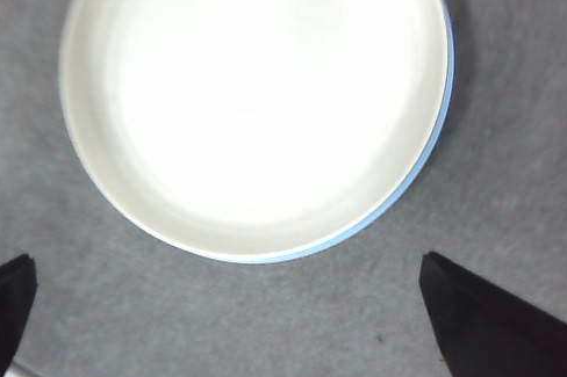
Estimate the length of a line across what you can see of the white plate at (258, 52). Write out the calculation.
True size ≈ 22.0 cm
Opposite edges: (60, 65), (452, 65)
Size in pixels = 452 − 60 = 392 px
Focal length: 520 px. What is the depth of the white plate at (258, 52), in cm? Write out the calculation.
Depth = focal length × true size / size in pixels = 520 × 22.0 / 392 = 29.2 cm
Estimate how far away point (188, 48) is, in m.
0.305
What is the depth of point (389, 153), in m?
0.266
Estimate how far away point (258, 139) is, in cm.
29.2
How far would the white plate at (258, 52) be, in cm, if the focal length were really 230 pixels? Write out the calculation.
Depth = focal length × true size / size in pixels = 230 × 22.0 / 392 = 12.9 cm
